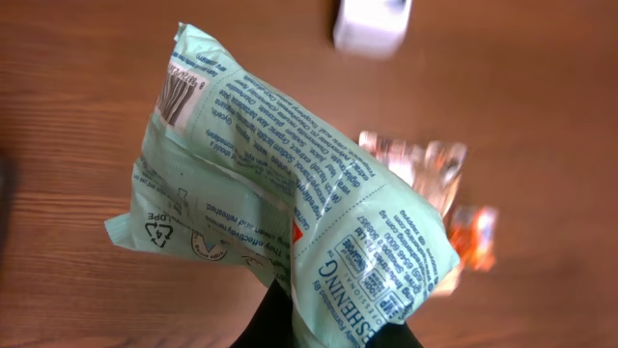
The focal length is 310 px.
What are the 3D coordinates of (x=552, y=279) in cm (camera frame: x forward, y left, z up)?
(47.3, -37.0, -16.0)

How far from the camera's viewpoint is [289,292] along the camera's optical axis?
0.235 feet

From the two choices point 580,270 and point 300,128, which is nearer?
point 300,128

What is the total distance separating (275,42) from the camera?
43.2 centimetres

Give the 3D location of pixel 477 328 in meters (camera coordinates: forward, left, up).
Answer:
(0.445, -0.239, -0.219)

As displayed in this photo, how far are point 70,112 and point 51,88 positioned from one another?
37 mm

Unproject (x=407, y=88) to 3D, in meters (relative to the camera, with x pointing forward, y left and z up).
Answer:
(0.460, -0.142, 0.127)

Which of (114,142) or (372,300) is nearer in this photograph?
(372,300)

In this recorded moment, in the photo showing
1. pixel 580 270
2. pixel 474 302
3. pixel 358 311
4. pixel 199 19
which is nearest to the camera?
pixel 358 311

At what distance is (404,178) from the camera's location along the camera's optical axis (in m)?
0.41

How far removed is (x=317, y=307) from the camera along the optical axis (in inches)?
2.61

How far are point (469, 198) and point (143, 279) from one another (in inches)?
17.89

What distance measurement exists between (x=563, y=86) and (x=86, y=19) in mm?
710

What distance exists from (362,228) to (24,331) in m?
0.47

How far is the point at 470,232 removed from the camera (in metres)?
0.41

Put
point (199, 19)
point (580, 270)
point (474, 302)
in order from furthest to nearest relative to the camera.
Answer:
1. point (580, 270)
2. point (474, 302)
3. point (199, 19)

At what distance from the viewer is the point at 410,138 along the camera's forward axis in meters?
0.45

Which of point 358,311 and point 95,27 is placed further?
point 95,27

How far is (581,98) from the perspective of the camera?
0.51 metres

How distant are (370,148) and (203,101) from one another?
0.34 metres

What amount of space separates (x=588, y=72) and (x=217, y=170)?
2.227 ft

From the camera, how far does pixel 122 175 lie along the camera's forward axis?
38.2cm

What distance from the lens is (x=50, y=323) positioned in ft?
1.16
